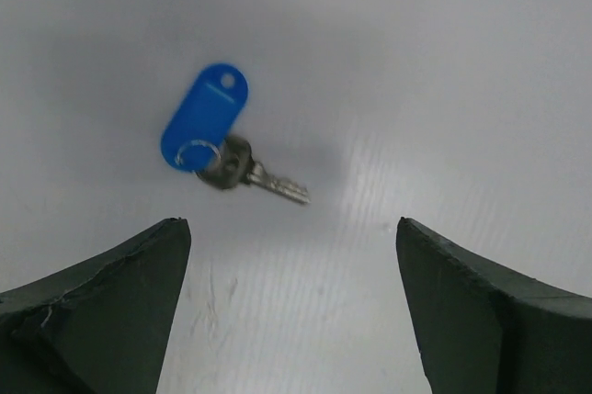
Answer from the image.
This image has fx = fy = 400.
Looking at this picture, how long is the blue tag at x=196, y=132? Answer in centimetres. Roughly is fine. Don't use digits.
Five centimetres
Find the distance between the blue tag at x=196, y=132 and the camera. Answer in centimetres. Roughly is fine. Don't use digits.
Eighteen centimetres
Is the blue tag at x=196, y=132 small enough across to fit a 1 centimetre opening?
No
